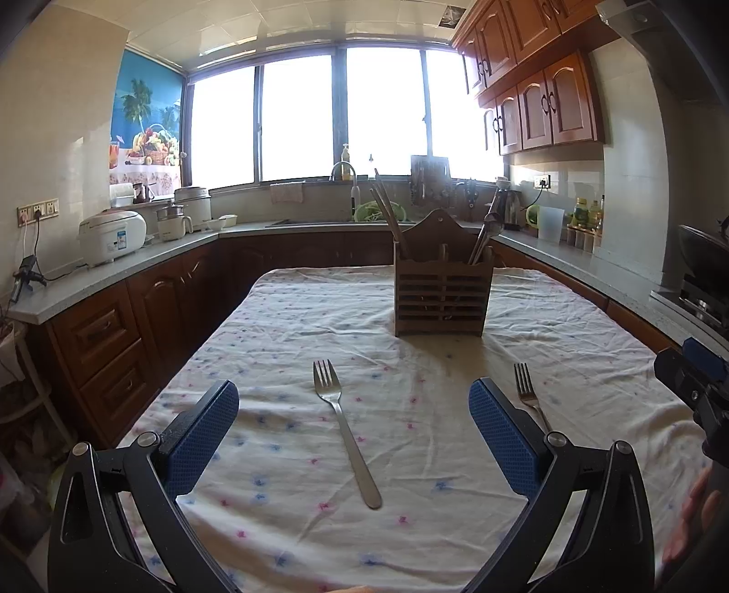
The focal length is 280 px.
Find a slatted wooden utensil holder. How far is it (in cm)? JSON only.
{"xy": [440, 294], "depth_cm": 39.0}
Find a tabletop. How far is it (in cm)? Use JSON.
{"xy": [569, 329], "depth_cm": 39.7}
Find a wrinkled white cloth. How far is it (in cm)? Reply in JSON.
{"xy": [292, 319], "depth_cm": 47.5}
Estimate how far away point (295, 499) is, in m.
0.171
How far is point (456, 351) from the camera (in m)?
0.367
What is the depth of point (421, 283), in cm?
38.7
